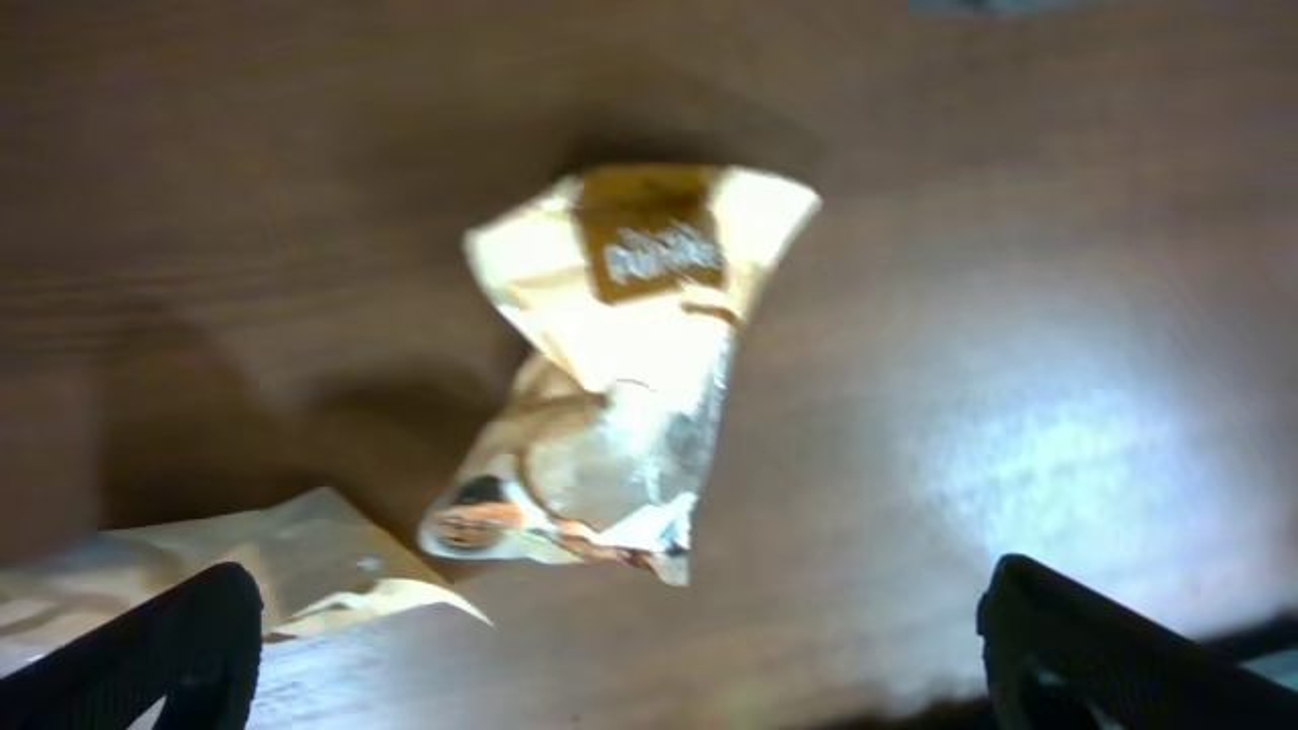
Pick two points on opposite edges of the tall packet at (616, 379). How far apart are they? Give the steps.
Real size ≈ 17.4 cm
Edges: (588, 560), (651, 165)
Size in pixels = sqrt((651 - 588)^2 + (560 - 165)^2) = 400 px
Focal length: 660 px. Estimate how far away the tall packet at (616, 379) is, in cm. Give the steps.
Distance from the camera = focal length * real size / size in pixels = 660 * 17.4 / 400 = 28.7 cm
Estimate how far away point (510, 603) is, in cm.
34.6
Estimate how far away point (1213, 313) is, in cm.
35.7
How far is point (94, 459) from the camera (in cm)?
30.5
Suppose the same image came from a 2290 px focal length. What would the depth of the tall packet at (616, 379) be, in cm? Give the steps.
Distance from the camera = focal length * real size / size in pixels = 2290 * 17.4 / 400 = 99.6 cm
